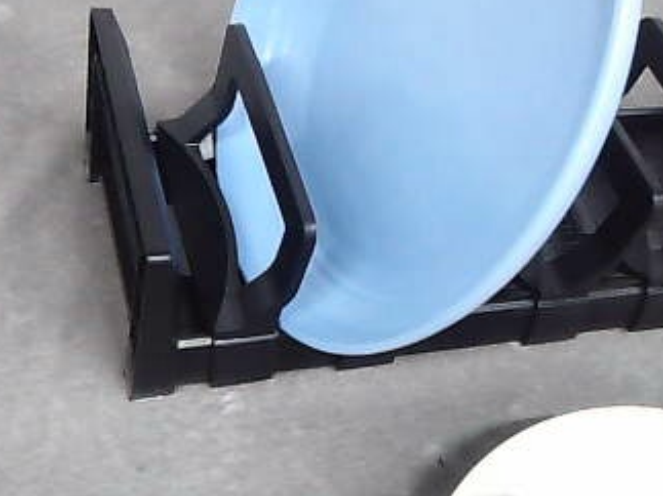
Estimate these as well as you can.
Need the farther of the spot at pixel (627, 349) and the spot at pixel (134, 374) from the camera.
=> I'd go with the spot at pixel (627, 349).
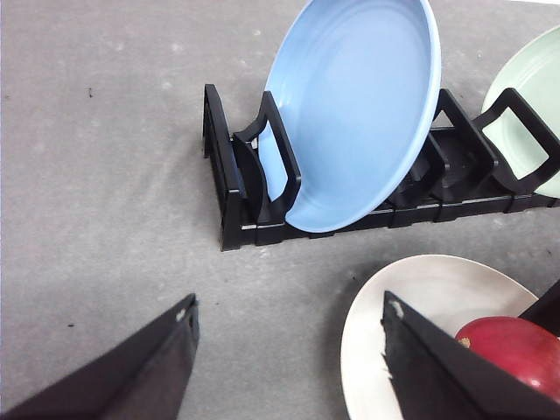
Need the farther of the spot at pixel (304, 27) and the pomegranate at pixel (516, 350) from the camera.
=> I'd go with the spot at pixel (304, 27).
